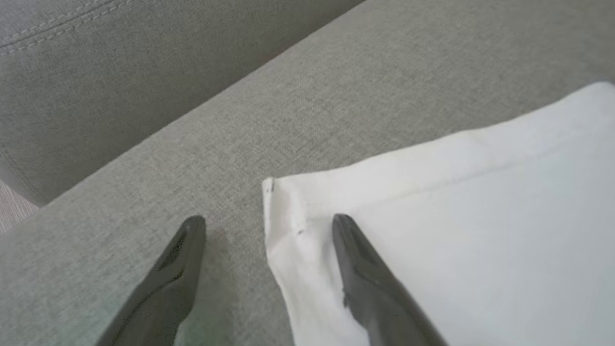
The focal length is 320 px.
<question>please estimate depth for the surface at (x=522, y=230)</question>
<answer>roughly 10.2 centimeters</answer>
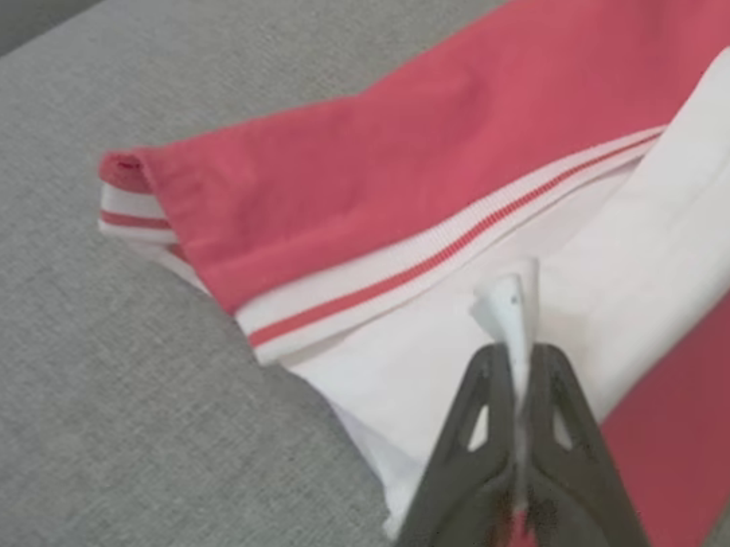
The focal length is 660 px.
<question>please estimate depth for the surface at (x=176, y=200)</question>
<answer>roughly 17.2 centimeters</answer>
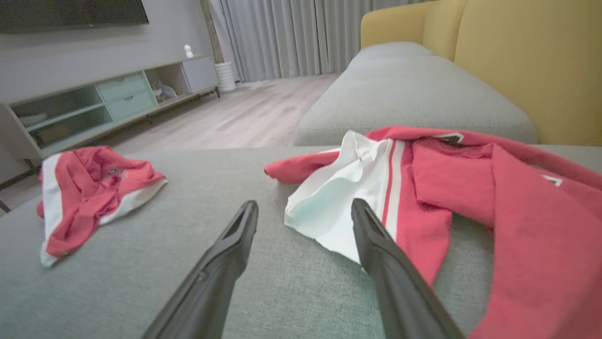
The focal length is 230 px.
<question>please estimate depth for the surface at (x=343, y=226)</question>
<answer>roughly 19.2 centimeters</answer>
